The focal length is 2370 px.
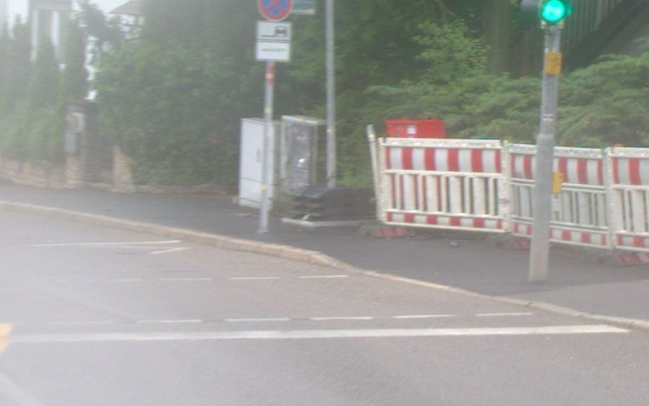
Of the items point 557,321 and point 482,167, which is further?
point 482,167

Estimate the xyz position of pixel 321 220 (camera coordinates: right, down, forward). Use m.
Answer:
(-0.03, 0.21, 29.03)

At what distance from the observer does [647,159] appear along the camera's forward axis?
2279 centimetres

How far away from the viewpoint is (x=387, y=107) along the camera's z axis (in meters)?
30.8

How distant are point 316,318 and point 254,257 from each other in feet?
22.4

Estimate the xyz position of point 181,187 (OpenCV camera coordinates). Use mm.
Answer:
(-2205, -243, 36710)

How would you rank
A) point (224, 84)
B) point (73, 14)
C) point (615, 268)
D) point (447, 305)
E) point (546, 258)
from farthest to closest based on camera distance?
point (73, 14)
point (224, 84)
point (615, 268)
point (546, 258)
point (447, 305)

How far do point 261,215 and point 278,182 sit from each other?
198 cm

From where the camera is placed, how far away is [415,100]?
99.3ft

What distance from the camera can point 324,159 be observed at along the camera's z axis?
31304 millimetres

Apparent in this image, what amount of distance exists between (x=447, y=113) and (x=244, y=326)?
1037 centimetres

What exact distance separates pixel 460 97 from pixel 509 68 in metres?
3.03

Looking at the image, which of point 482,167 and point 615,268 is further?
point 482,167

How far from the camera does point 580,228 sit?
24.2 m

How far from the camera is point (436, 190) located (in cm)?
2683

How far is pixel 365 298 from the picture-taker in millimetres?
20704

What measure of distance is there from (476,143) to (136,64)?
1176cm

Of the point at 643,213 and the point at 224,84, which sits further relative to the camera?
the point at 224,84

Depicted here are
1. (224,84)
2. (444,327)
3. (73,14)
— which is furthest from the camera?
(73,14)

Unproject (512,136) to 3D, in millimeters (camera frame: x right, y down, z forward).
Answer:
(2111, -737, 26809)

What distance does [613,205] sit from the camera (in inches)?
929

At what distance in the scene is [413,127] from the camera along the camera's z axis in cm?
2765

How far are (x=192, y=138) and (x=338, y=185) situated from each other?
5806mm
